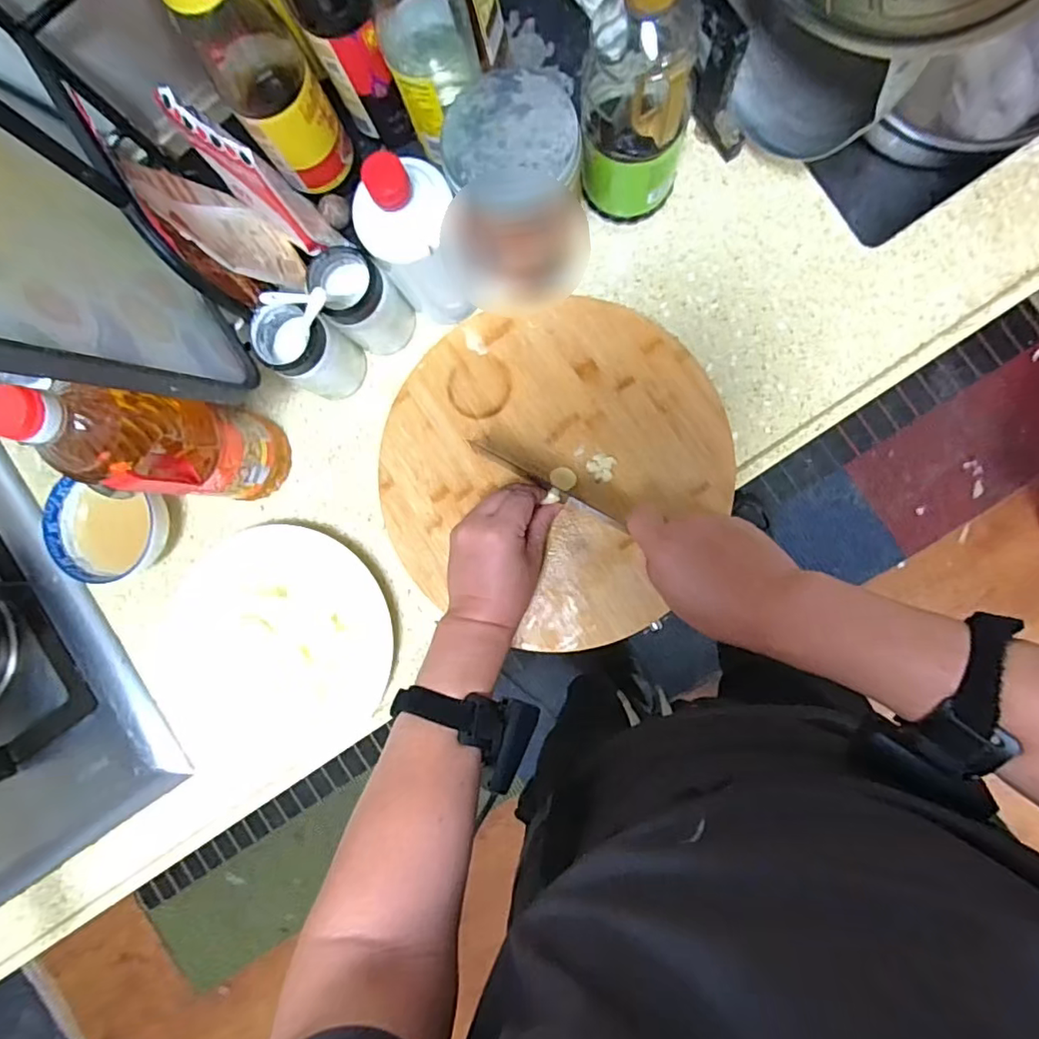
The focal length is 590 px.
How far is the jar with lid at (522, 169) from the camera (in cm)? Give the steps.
Opposite edges: (512, 66), (515, 302)
Real size: about 19.4 cm
Size in the image = sqrt((515 - 512)^2 + (302 - 66)^2) = 236 px
Depth = focal length * real size / size in the image = 590 * 19.4 / 236 = 48.5 cm
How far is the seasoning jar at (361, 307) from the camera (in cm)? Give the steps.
Opposite edges: (318, 255), (403, 348)
Real size: about 11.4 cm
Size in the image = sqrt((403 - 318)^2 + (348 - 255)^2) = 126 px
Depth = focal length * real size / size in the image = 590 * 11.4 / 126 = 53.4 cm
